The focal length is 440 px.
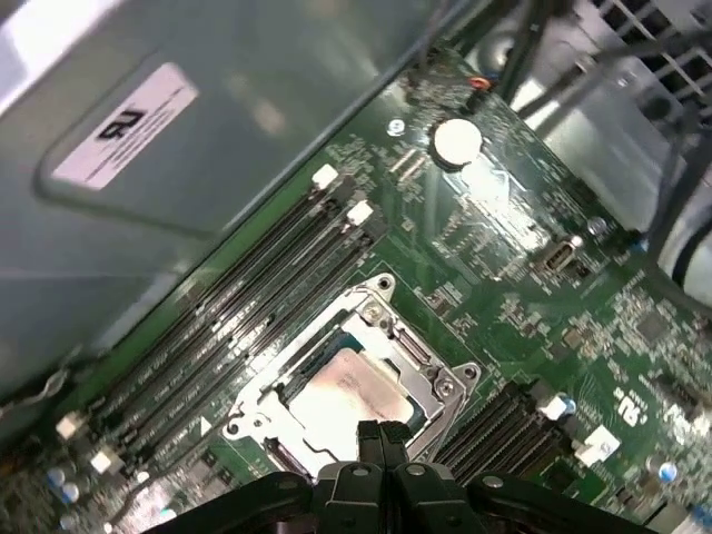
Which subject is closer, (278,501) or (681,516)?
(278,501)

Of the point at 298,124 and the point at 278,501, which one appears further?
the point at 298,124

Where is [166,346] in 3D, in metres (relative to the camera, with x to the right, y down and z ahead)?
(-0.083, 0.033, 0.195)

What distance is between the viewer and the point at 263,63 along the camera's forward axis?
0.345 feet

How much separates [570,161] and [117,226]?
0.197m

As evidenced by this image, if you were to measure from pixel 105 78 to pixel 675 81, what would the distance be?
23.2cm

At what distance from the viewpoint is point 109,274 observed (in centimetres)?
13.7

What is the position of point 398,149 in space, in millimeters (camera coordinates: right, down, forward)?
(20, -54, 196)

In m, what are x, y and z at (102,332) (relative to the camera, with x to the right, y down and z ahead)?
(-0.104, 0.025, 0.182)

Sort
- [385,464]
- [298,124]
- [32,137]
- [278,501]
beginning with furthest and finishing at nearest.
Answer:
[298,124]
[385,464]
[278,501]
[32,137]

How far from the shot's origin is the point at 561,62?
0.213m

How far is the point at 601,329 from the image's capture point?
19.9 cm

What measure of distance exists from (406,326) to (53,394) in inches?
5.89

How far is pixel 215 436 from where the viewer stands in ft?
0.645

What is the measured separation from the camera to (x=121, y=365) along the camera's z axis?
19.4cm

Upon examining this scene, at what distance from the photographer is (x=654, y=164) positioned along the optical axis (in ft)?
0.695

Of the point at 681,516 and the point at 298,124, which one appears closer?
the point at 298,124

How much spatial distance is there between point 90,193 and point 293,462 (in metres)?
0.143

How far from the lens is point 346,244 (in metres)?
0.194

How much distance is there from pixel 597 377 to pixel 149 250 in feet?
0.637

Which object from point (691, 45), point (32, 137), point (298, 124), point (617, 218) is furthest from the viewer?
point (617, 218)

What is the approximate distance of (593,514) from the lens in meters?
0.093

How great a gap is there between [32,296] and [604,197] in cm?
23.0
